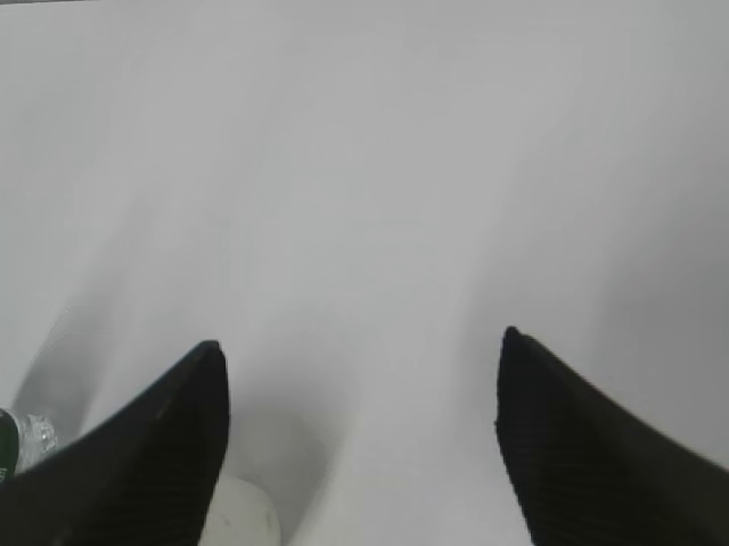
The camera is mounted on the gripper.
Q1. What's the depth of the bottle at x=15, y=440 in this frame?
A1. 0.283 m.

Q2. Out of the spot at pixel x=95, y=172 and the spot at pixel x=305, y=411, which is closer in?
A2. The spot at pixel x=305, y=411.

Q3. The spot at pixel x=506, y=437 — depth?
A3. 0.114 m.

Q4. How far is the spot at pixel x=615, y=390 from where the picture was taken?
A4. 0.246 m.

Q5. Depth of the spot at pixel x=245, y=166 from the viewer?
A5. 0.377 m.

Q6. How much distance separates the camera from the spot at pixel x=147, y=263?
A6. 0.378 m.

Q7. Range to the spot at pixel x=17, y=347?
A7. 0.394 m.

